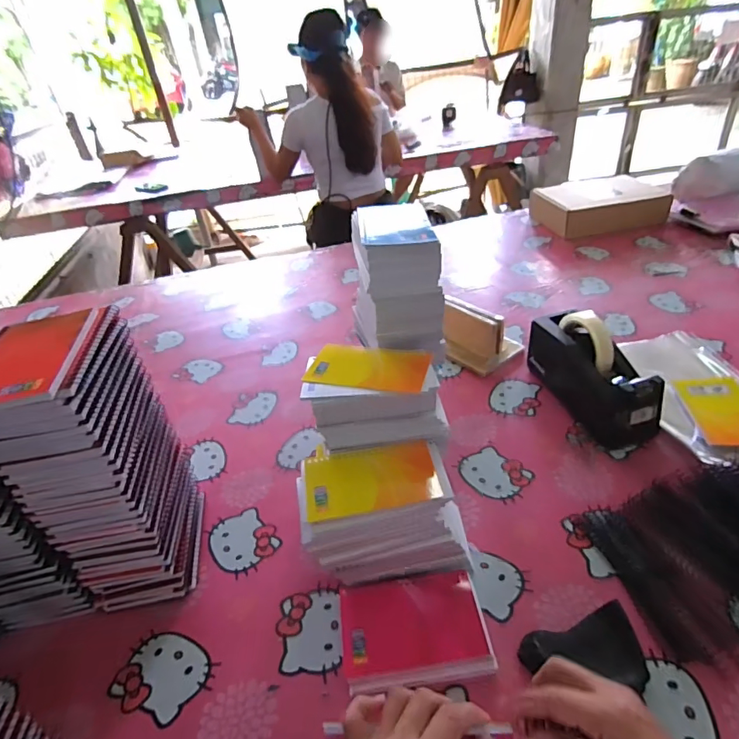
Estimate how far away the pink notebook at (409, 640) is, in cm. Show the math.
Opposite edges: (341, 644), (485, 621)
Actual size ~ 13.9 cm
Size in pixels = sqrt((485 - 341)**2 + (644 - 621)**2) = 146 px
Focal length ~ 470 px
Depth = focal length * actual size / size in pixels = 470 * 13.9 / 146 = 44.7 cm
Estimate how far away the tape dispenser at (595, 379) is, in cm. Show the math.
Opposite edges: (536, 319), (654, 436)
Actual size ~ 22.9 cm
Size in pixels = sqrt((654 - 536)**2 + (436 - 319)**2) = 166 px
Depth = focal length * actual size / size in pixels = 470 * 22.9 / 166 = 64.8 cm
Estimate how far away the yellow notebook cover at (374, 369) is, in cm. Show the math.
Opposite edges: (310, 365), (427, 373)
Actual size ~ 12.9 cm
Size in pixels = sqrt((427 - 310)**2 + (373 - 365)**2) = 117 px
Depth = focal length * actual size / size in pixels = 470 * 12.9 / 117 = 51.8 cm
